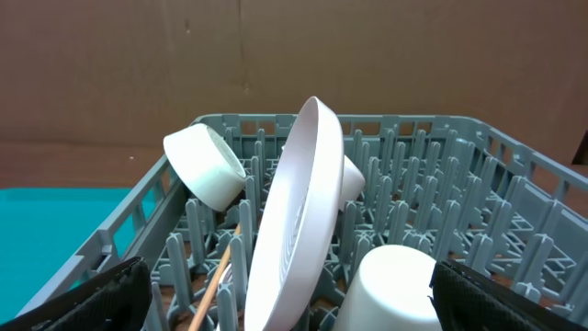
### vertical distance from gripper axis to the wooden stick (tool frame)?
13.5 cm down.

### Based on this wrist cam shot, is the grey dish rack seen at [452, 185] left of where the TCP is now? (Y/N)
N.

### Going 8 cm along the direction the fingers point: short of the wooden stick still? (Y/N)
Y.

